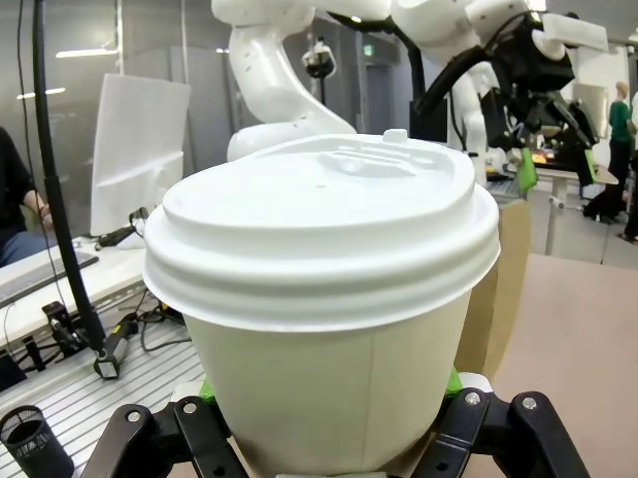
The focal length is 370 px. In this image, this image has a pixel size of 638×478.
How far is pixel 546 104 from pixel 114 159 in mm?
848

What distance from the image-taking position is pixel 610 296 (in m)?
0.473

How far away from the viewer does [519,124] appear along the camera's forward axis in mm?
336

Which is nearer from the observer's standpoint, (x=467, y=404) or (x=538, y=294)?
(x=467, y=404)

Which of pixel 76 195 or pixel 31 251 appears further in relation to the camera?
pixel 76 195

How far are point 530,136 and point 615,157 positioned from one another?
4343 millimetres

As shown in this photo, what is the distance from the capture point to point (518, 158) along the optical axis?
1.090 feet

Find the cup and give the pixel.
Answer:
(325, 305)

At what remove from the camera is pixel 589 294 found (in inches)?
19.31

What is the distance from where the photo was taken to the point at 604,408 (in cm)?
26.9

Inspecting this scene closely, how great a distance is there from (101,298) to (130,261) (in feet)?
0.577

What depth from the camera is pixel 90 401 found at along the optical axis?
52.6cm

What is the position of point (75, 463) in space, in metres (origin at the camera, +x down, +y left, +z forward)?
(0.323, 0.354, 0.392)

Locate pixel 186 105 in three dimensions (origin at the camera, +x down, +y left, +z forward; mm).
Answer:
(-469, 463, 1203)

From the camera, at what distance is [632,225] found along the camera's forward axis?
3.037 meters

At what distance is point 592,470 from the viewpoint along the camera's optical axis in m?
0.208

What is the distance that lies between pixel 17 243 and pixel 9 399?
2.589 feet

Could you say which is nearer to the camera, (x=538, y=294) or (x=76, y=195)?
(x=538, y=294)
